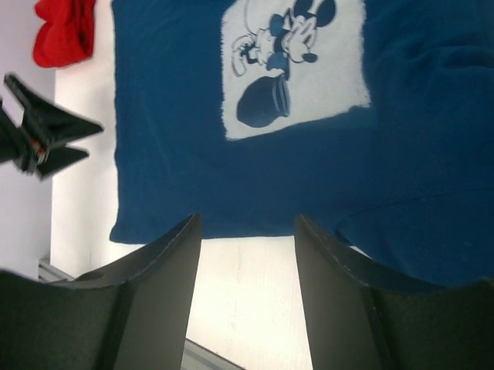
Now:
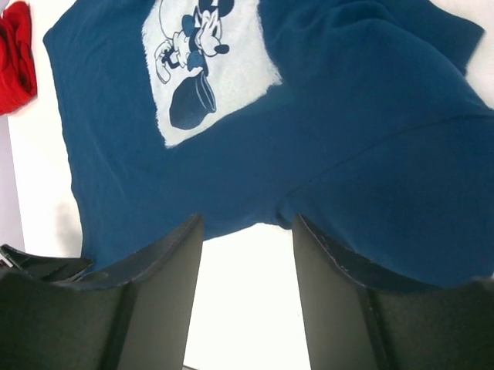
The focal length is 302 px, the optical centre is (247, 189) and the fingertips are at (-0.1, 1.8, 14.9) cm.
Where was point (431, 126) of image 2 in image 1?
out of view
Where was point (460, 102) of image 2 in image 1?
out of view
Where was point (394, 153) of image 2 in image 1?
[482, 204]
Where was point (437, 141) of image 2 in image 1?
out of view
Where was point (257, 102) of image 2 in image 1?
[335, 118]
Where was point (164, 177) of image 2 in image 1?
[219, 167]
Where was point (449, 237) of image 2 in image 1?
out of view
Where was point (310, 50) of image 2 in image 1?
[410, 83]
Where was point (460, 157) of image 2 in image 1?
out of view
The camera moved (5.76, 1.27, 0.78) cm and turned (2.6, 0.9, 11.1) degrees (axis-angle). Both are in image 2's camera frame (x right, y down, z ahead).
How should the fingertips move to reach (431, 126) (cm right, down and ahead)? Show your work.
In image 1: out of view, so can't triangulate
Depth ≈ 17.0 cm
Right of the camera = (x − centre x) × depth / focal length = (431 − 247) × 17.0 / 302 = 10.4 cm
Down from the camera = (y − centre y) × depth / focal length = (126 − 189) × 17.0 / 302 = -3.5 cm
Offset = (right, down, depth) − fingertips = (10.4, -3.5, 17.0) − (-0.1, 1.8, 14.9) = (10.5, -5.3, 2.1) cm
Between the fingers? no
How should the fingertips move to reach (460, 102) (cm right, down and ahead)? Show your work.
In image 1: out of view, so can't triangulate
Depth ≈ 15.6 cm
Right of the camera = (x − centre x) × depth / focal length = (460 − 247) × 15.6 / 302 = 11.0 cm
Down from the camera = (y − centre y) × depth / focal length = (102 − 189) × 15.6 / 302 = -4.5 cm
Offset = (right, down, depth) − fingertips = (11.0, -4.5, 15.6) − (-0.1, 1.8, 14.9) = (11.1, -6.3, 0.7) cm
Between the fingers? no
